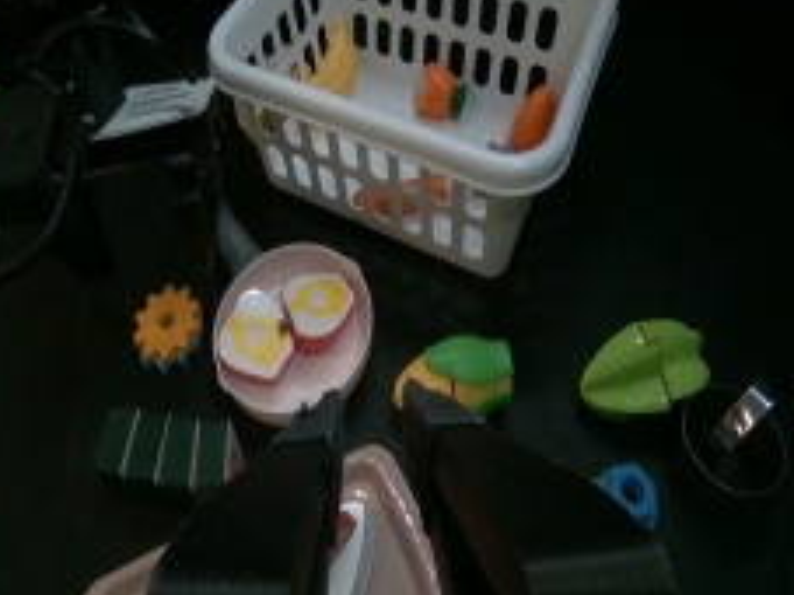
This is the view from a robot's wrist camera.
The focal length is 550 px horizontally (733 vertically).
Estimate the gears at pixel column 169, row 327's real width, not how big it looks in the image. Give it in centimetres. 5.5 centimetres
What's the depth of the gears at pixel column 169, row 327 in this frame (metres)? 0.441 metres
